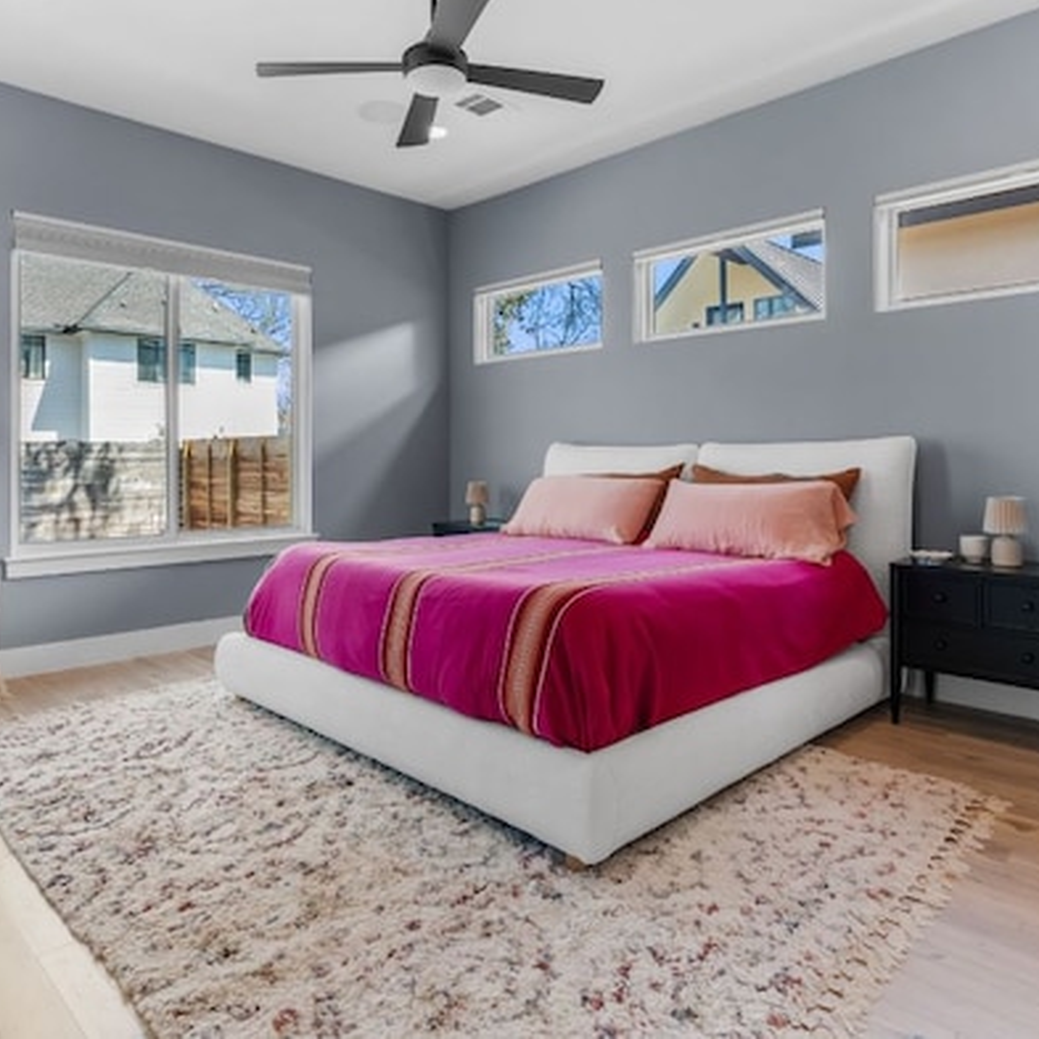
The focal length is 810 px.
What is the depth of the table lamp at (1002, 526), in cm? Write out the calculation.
Opposite edges: (1005, 494), (1005, 568)
Real size ≈ 28.3 cm
Size in pixels = 568 − 494 = 74 px
Depth = focal length × real size / size in pixels = 810 × 28.3 / 74 = 309.8 cm
